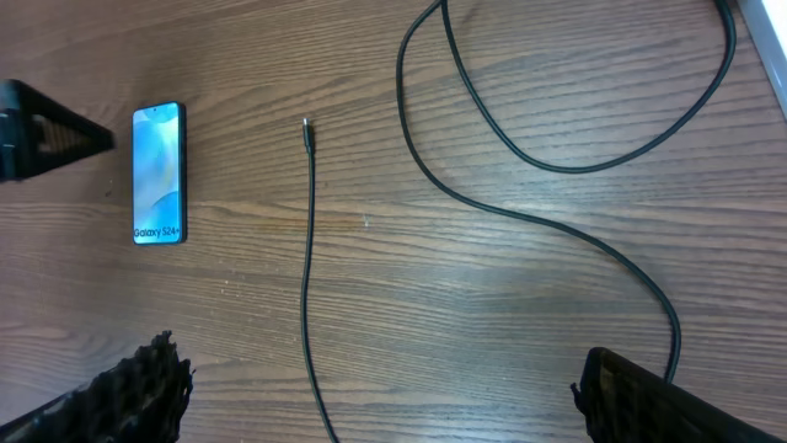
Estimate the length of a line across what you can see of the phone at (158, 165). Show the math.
Real span ≈ 15.7 cm
Endpoints: (158, 105), (159, 244)
Span in pixels = sqrt((159 - 158)^2 + (244 - 105)^2) = 139 px
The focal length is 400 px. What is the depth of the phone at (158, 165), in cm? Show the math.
Distance = focal length * real span / span in pixels = 400 * 15.7 / 139 = 45.2 cm
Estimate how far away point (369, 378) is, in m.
0.358
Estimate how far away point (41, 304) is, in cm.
52.5
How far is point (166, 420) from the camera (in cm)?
8.5
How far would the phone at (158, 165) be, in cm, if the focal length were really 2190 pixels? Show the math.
Distance = focal length * real span / span in pixels = 2190 * 15.7 / 139 = 247.4 cm
